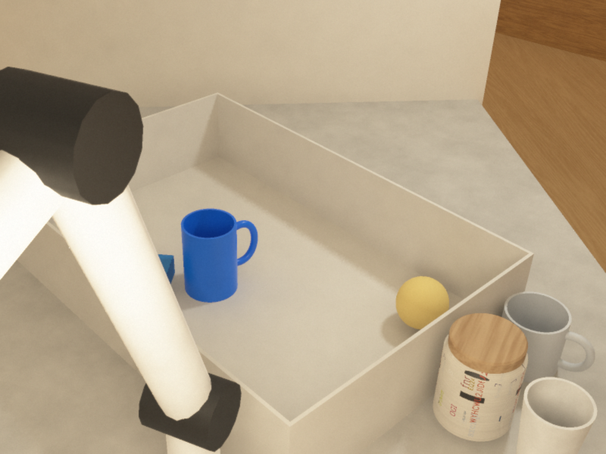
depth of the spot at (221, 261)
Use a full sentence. The spot at (221, 261) has a depth from the camera of 98.5 centimeters.
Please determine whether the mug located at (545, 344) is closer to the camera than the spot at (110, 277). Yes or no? no
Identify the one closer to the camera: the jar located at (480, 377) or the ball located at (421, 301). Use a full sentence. Of the jar located at (480, 377) and the ball located at (421, 301), the one in front from the camera's view is the jar.
